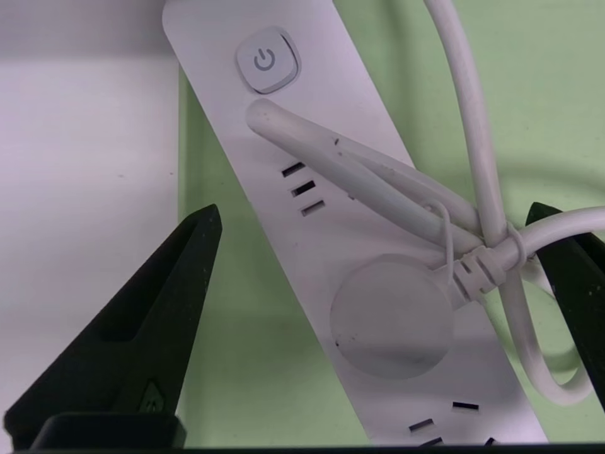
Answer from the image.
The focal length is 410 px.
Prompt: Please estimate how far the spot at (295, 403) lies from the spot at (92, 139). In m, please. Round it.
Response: around 0.14 m

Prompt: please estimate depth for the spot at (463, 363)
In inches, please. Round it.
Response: around 4 in

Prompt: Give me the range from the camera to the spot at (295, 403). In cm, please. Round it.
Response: around 16 cm

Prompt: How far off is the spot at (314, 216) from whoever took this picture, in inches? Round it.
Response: around 5 in

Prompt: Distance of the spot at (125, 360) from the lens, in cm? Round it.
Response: around 7 cm

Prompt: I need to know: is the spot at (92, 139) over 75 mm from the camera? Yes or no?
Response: yes

